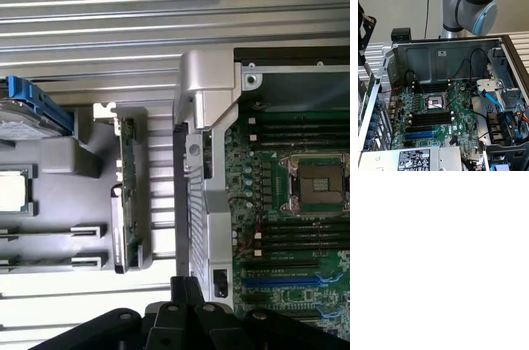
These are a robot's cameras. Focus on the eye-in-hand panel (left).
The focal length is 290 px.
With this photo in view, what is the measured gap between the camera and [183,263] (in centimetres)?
35.4

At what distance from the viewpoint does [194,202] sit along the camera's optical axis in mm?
274

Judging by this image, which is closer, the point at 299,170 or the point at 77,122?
the point at 77,122

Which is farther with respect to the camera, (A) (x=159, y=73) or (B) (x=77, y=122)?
(A) (x=159, y=73)

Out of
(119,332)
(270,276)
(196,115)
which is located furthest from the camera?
(270,276)

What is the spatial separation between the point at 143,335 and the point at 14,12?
443 millimetres

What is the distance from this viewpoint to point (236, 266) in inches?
13.91

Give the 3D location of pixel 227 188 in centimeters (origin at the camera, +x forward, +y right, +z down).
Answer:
(34.7, 6.2, 1.6)

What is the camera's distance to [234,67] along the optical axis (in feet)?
0.688

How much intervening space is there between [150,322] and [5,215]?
1.027ft

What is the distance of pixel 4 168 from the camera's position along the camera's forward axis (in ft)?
1.136

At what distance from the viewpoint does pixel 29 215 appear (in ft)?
1.134

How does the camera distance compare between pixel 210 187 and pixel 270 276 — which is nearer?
pixel 210 187

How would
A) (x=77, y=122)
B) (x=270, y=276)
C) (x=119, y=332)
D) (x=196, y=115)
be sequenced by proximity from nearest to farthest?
(x=119, y=332) → (x=196, y=115) → (x=77, y=122) → (x=270, y=276)

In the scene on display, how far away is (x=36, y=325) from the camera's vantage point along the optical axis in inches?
14.05

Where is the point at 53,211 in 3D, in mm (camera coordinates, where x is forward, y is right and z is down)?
(356, -154, 47)

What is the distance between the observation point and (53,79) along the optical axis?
37.4 cm

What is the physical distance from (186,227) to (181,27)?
0.264 metres

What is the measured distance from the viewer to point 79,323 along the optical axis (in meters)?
0.359

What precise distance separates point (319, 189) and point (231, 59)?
0.230 metres

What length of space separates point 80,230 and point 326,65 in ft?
0.971

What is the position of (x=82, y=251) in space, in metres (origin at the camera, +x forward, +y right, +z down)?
(0.355, -0.116, 0.097)

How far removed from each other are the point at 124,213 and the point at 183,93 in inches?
5.29
